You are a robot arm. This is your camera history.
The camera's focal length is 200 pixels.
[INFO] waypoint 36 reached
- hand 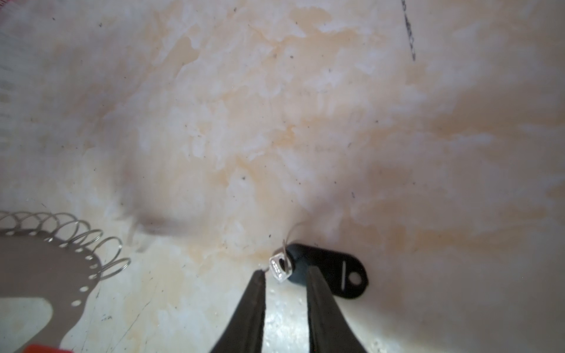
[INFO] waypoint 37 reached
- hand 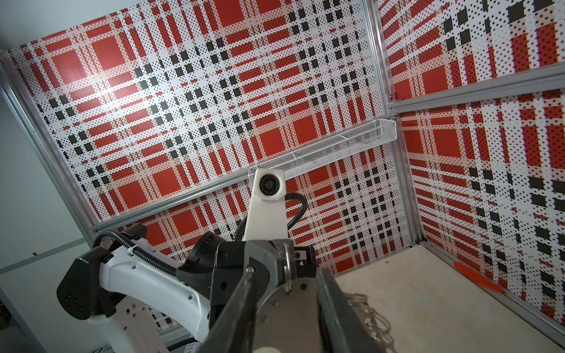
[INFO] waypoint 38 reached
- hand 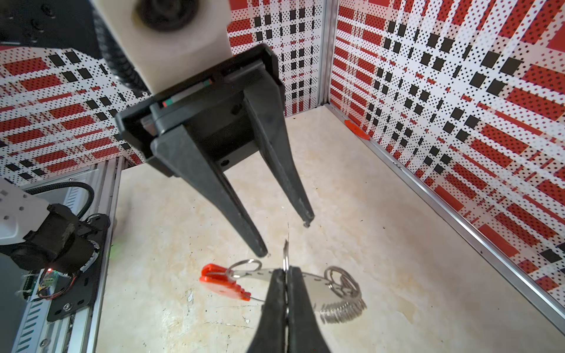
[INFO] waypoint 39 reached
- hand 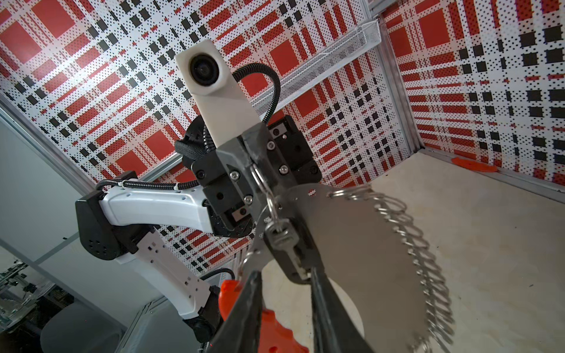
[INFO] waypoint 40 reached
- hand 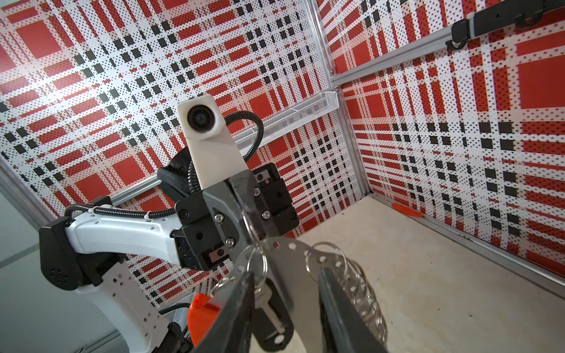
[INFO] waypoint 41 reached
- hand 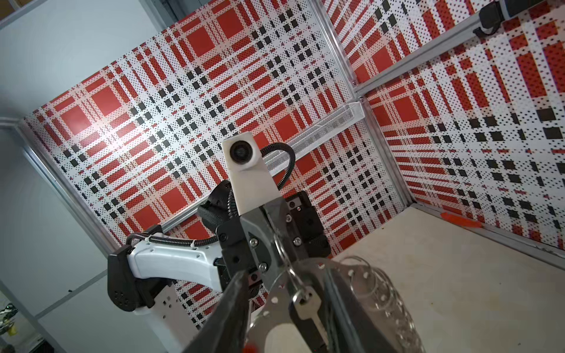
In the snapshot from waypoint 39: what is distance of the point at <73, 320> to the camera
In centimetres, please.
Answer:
94 centimetres
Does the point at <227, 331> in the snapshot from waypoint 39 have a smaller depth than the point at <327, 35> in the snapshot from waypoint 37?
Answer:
yes
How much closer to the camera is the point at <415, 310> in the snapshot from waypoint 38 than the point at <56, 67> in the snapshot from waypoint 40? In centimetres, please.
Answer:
21 centimetres
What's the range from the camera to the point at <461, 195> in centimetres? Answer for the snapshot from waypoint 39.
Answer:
49 centimetres
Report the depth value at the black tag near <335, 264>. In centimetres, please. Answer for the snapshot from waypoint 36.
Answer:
11 centimetres
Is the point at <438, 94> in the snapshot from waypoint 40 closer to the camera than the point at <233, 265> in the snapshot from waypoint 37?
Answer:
no
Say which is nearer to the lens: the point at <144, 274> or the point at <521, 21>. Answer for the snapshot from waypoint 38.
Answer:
the point at <521, 21>
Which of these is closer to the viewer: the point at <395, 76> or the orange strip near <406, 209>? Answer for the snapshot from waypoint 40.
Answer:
the point at <395, 76>
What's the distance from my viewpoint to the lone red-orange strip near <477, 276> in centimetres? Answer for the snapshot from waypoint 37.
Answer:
53 centimetres
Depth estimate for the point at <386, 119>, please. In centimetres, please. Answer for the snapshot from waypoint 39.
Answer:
72 centimetres
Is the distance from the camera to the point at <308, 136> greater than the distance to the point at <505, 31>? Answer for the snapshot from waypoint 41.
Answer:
yes
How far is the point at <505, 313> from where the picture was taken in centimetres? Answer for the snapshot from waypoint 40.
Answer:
36 centimetres
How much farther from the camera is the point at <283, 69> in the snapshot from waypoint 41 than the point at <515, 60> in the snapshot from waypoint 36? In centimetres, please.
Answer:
63 centimetres
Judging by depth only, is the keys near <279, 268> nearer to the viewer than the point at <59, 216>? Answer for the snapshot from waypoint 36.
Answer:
yes
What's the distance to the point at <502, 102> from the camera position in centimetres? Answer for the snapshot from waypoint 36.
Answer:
9 centimetres
